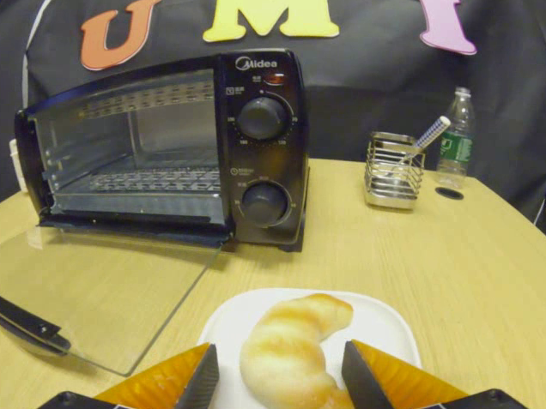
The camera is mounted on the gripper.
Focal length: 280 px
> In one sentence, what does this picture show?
A robot gripper's view of a croissant on a white plate, with an open black toaster oven behind it on a wooden table.
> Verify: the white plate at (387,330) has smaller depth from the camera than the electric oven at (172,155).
yes
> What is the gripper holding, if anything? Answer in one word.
Nothing
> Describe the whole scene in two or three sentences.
A black Midea toaster oven with its glass door open stands on a light wood-grain table, with a croissant on a white plate in front of it. To the right are a metal wire utensil holder and a clear plastic bottle with a green label. Behind them hangs a dark backdrop with large colourful letters, and orange gripper fingers show at the bottom edge.
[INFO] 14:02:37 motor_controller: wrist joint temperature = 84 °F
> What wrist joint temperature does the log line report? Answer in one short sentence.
The log reports a wrist joint temperature of 84 °F.
